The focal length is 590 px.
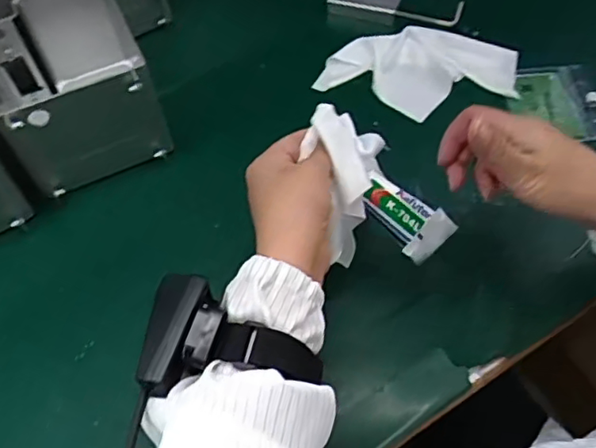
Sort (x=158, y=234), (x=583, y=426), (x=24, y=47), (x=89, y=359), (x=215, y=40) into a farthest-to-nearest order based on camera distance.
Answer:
1. (x=583, y=426)
2. (x=215, y=40)
3. (x=24, y=47)
4. (x=158, y=234)
5. (x=89, y=359)

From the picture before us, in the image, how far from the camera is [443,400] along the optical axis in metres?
0.425

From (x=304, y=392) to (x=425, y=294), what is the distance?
0.183m

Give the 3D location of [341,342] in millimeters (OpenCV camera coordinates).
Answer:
(33, 89, 445)

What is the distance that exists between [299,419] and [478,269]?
231mm

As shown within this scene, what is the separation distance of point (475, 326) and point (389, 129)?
0.209 metres

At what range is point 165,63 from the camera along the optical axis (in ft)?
2.176

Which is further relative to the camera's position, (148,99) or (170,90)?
(170,90)

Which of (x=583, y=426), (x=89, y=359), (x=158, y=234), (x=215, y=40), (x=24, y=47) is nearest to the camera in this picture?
(x=89, y=359)

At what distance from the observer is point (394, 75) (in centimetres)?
59.9

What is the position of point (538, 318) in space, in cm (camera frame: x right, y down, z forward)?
(18.1, 7.1, 44.9)

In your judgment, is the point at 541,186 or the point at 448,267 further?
the point at 448,267

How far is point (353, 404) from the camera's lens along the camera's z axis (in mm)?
423

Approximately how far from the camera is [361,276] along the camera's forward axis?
479mm

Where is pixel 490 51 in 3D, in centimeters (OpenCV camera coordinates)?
(19.5, -17.5, 60.5)

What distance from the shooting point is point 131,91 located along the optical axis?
0.482 metres

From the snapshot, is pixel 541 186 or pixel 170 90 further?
pixel 170 90

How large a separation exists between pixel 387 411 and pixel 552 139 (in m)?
0.217

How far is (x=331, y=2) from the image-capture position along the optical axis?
650mm

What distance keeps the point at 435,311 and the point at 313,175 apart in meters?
0.158

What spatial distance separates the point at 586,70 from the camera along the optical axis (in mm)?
584

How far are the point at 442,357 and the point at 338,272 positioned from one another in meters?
0.103

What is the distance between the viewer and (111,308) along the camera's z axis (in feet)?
1.542
